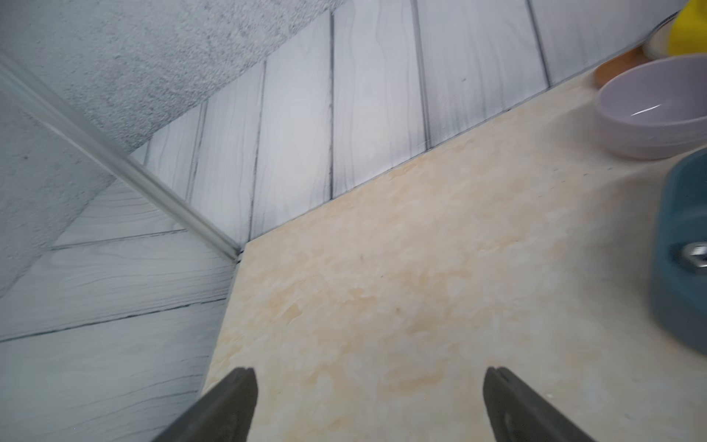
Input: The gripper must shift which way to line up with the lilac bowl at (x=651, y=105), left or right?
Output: Right
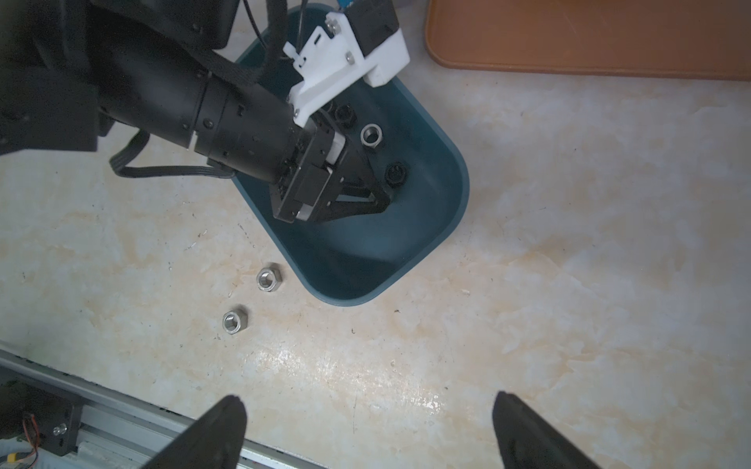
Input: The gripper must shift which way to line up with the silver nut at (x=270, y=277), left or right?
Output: Left
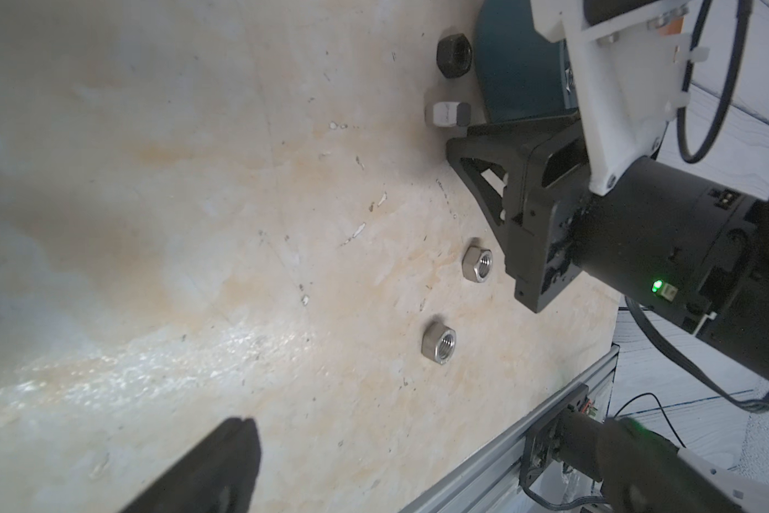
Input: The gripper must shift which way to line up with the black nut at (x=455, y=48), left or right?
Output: Right
